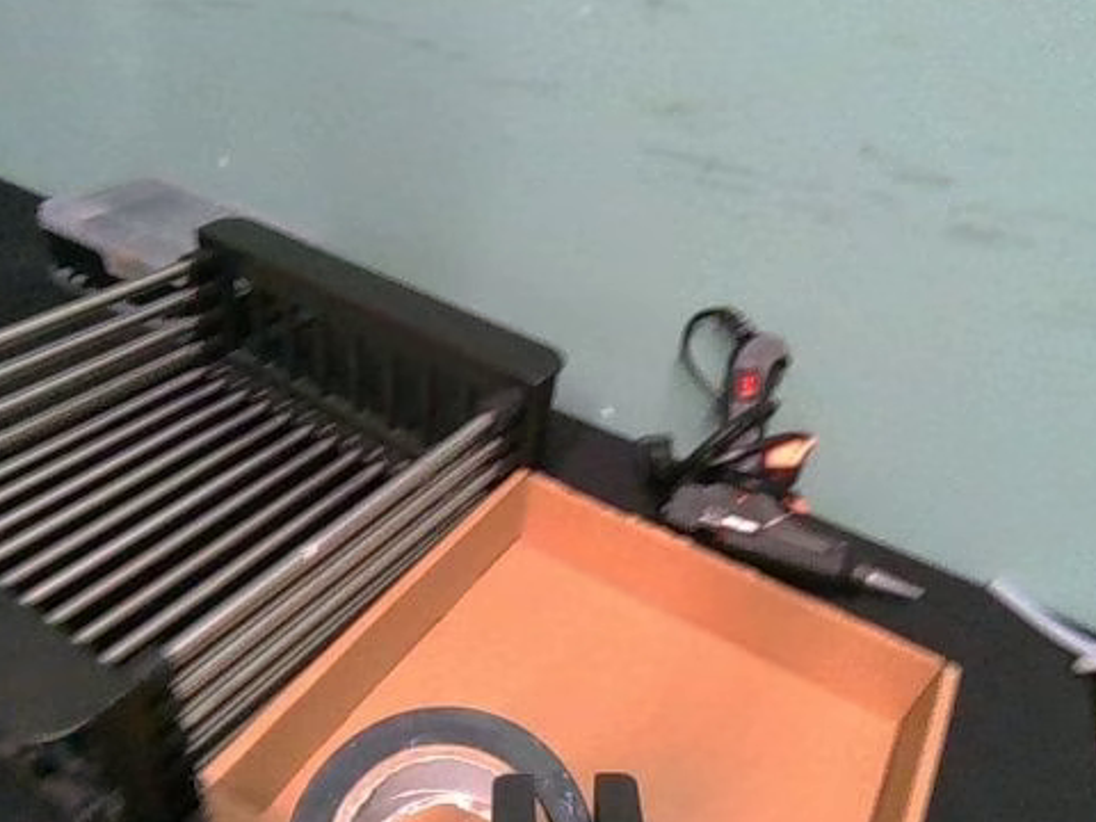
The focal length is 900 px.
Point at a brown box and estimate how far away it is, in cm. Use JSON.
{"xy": [779, 724], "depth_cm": 36.9}
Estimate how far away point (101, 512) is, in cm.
41.2
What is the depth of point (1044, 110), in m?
0.331
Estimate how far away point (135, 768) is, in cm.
25.9
